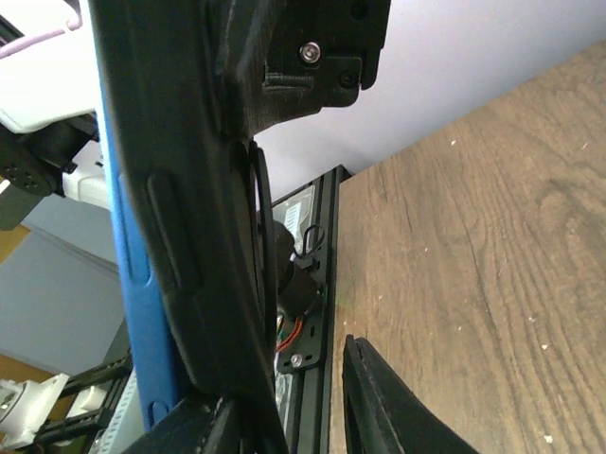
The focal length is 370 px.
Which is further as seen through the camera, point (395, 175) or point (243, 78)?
point (395, 175)

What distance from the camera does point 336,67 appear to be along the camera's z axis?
136mm

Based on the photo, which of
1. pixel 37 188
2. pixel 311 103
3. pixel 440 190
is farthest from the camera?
pixel 440 190

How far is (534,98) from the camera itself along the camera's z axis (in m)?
0.483

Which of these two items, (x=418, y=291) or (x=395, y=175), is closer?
(x=418, y=291)

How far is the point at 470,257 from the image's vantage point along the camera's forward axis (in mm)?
398

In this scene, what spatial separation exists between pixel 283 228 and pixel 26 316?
3.209 metres

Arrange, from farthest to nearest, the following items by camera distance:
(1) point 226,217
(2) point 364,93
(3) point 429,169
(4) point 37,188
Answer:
(2) point 364,93
(3) point 429,169
(4) point 37,188
(1) point 226,217

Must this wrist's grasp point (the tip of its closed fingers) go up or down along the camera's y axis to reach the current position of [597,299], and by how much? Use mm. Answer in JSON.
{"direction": "down", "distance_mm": 24}

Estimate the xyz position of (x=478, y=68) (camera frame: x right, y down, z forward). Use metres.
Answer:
(0.278, -0.249, 0.574)

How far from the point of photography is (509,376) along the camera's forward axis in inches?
11.89

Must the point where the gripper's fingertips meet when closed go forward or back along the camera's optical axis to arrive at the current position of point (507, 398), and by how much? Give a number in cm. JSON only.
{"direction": "forward", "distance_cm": 19.7}

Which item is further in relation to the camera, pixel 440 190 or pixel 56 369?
pixel 56 369

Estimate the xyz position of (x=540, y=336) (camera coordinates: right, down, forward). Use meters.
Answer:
(0.200, 0.091, 0.306)

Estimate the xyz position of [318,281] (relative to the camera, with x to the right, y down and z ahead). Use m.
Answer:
(0.025, 0.078, 0.529)

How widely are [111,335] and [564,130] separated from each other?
11.576 feet

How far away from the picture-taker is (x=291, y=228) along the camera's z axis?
69.2 centimetres

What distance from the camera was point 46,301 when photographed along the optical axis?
2.928 meters

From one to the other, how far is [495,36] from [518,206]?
301 mm

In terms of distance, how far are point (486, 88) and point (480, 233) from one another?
31.2cm

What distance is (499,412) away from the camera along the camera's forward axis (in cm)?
29.0

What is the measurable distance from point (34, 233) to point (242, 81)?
12.189 feet

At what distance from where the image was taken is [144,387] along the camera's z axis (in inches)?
2.43

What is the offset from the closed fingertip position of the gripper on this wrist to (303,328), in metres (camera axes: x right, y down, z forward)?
(0.001, 0.100, 0.392)

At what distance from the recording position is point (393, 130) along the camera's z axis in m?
0.665

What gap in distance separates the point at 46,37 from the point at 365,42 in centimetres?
27.5

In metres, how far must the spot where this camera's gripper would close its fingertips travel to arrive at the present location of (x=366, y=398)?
0.032
